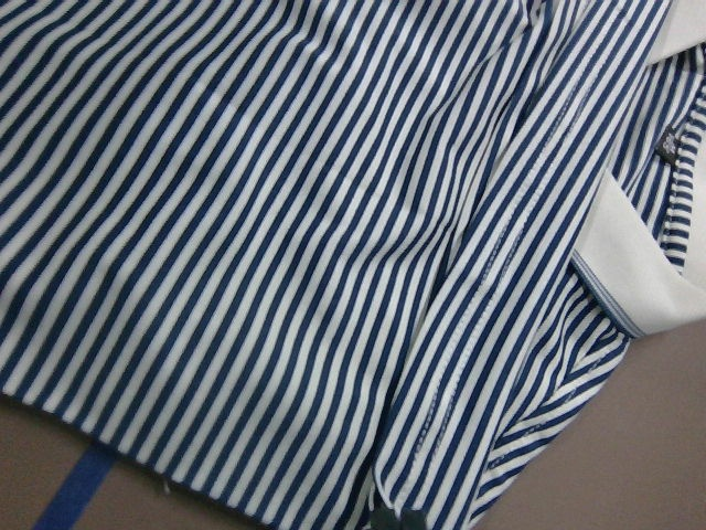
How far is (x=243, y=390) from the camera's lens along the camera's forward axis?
16.9 cm

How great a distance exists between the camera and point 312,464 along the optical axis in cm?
17.3

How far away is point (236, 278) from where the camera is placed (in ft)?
0.576

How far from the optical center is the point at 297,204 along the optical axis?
188 millimetres

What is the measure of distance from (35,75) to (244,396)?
0.128m

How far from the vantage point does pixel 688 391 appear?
22.6 cm

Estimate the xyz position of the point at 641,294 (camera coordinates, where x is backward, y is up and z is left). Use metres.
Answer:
(-0.214, -0.013, -0.120)

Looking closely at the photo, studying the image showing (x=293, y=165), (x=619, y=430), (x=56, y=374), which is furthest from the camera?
(x=619, y=430)

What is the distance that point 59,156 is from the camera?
0.548ft

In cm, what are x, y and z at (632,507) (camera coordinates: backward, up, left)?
(-20.9, -10.0, -11.4)

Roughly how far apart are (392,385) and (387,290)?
0.114 ft

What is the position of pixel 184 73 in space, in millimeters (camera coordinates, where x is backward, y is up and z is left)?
(-180, 67, 60)

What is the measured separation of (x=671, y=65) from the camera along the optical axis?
0.842 ft

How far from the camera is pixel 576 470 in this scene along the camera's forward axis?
20.4cm

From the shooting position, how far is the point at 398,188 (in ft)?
0.656

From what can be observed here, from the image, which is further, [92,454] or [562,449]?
[562,449]

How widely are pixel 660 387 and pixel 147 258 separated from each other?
8.52 inches

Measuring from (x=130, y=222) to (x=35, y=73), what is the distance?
6.0cm

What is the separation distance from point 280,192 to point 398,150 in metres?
0.051

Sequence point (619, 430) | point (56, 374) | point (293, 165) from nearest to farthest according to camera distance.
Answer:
point (56, 374), point (293, 165), point (619, 430)

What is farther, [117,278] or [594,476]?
[594,476]

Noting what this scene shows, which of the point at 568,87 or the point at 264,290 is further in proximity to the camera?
the point at 568,87

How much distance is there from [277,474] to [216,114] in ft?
0.412
